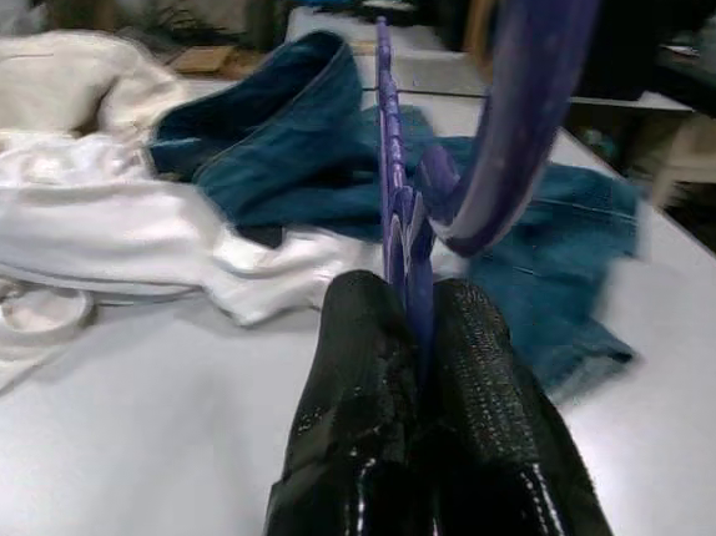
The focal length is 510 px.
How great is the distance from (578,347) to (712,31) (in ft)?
3.063

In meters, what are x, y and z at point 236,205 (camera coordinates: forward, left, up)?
(0.323, 0.077, 0.040)

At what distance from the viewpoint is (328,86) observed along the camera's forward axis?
306 millimetres

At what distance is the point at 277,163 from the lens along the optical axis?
31.9cm

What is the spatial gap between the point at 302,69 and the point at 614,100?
0.727 metres

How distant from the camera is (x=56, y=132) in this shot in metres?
0.390

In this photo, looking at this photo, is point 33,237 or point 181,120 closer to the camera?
point 33,237

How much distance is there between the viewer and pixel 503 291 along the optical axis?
11.29 inches

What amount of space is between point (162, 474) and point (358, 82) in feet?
0.784

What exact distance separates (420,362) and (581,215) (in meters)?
0.339

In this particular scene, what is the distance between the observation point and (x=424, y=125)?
51.9cm

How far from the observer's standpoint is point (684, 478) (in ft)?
0.812

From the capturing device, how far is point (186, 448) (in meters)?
0.236

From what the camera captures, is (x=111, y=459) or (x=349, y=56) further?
(x=349, y=56)

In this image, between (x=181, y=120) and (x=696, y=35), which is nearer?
(x=181, y=120)

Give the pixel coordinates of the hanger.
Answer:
(393,191)

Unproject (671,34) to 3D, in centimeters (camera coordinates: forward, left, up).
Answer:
(93.1, -60.2, 44.9)

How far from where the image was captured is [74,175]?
0.307 metres
